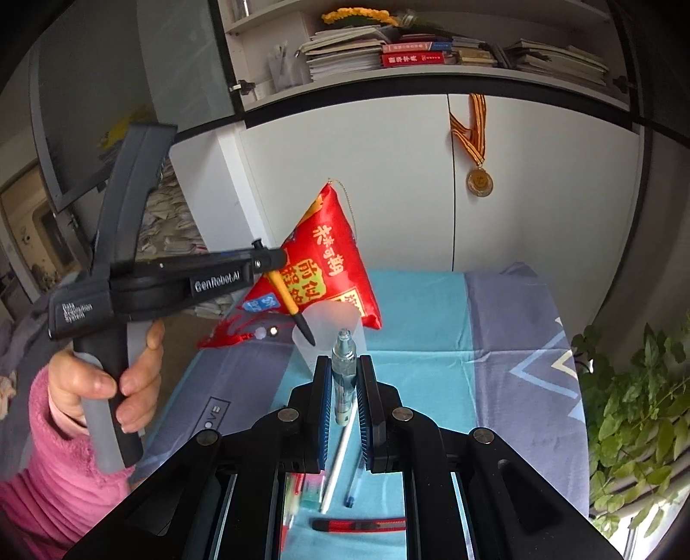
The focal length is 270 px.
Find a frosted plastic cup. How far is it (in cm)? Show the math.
Pixel: (327, 318)
Edges: (296, 345), (361, 319)
Size in the image = sqrt((361 - 296)**2 + (345 - 319)**2) = 70 px
True size ~ 7.3 cm
Distance from the camera = focal length * true size / size in the image = 270 * 7.3 / 70 = 28.2 cm
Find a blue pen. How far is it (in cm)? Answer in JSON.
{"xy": [355, 483], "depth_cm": 22.3}
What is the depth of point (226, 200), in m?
0.66
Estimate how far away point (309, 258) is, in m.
0.34
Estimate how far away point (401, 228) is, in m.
0.64
